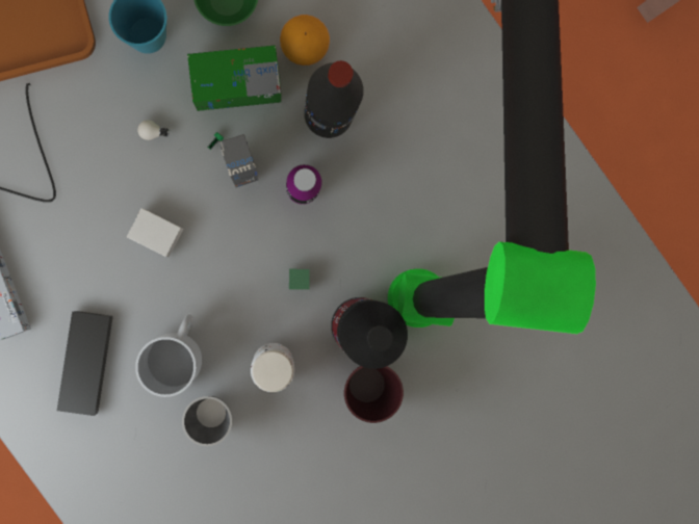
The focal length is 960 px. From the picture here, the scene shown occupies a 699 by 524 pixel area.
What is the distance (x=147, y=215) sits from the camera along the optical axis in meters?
1.421

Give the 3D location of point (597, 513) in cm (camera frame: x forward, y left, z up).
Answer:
(150.5, -38.7, -39.2)

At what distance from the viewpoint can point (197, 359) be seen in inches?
54.61

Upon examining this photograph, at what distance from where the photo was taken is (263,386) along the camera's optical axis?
1339 mm

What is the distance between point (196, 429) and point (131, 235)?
0.992 feet

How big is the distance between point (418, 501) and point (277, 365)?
1.111ft

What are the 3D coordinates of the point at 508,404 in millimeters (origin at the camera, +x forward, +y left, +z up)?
(1497, -246, -222)

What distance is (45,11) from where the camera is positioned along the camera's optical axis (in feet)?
4.761

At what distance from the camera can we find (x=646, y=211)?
2.367 metres

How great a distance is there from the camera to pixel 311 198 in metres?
1.390

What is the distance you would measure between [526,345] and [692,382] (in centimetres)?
27.1

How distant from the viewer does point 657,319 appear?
1.516m

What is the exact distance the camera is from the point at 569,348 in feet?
4.938

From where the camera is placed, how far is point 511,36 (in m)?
0.852

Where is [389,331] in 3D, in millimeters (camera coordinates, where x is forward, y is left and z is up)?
(1173, -49, -84)

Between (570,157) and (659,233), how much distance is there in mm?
959
